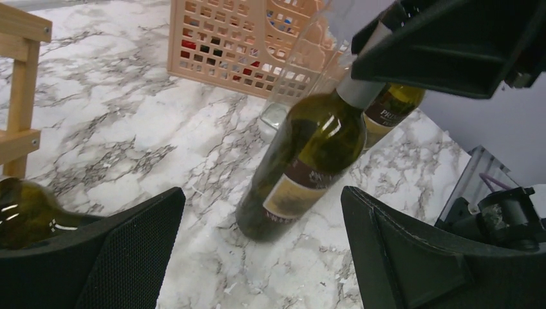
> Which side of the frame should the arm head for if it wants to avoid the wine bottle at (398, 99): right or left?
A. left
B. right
A
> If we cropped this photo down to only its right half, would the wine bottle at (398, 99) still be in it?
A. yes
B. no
A
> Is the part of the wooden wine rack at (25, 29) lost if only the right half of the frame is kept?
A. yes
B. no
A
